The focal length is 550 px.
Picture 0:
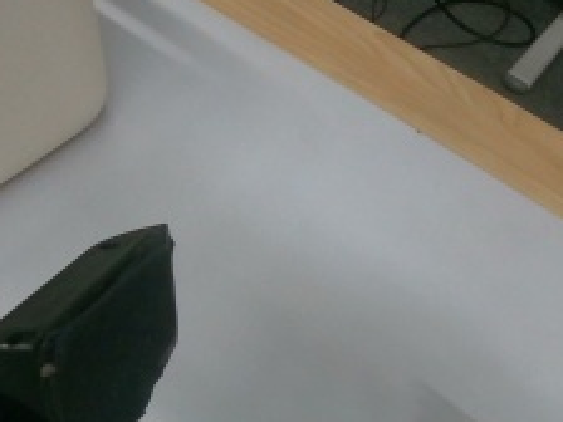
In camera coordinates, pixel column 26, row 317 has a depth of 0.066 metres.
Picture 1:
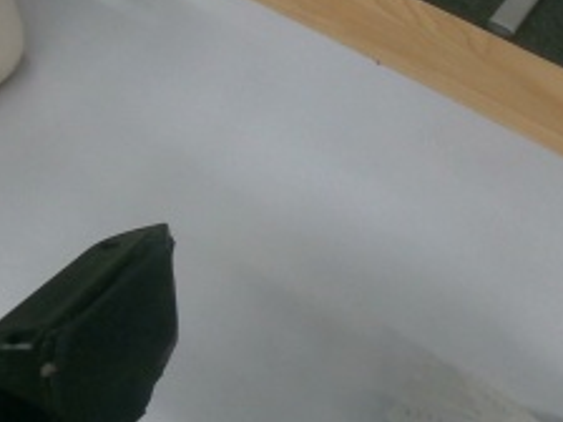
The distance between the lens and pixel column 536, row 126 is 0.321 metres.
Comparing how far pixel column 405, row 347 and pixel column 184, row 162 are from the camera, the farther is pixel column 184, row 162.
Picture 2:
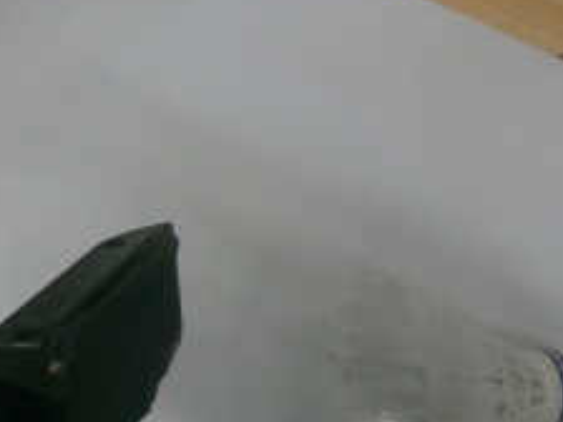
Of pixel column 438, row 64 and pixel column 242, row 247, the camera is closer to pixel column 242, row 247.
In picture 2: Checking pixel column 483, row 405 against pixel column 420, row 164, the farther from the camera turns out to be pixel column 420, row 164.
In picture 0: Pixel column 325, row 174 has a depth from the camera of 0.310 metres.
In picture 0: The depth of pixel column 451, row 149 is 0.360 metres.
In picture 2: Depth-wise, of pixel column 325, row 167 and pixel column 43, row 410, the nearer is pixel column 43, row 410.
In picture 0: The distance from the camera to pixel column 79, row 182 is 0.293 metres.
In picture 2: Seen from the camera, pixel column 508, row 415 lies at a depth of 0.142 metres.
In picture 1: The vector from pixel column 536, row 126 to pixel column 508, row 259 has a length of 0.117 metres.
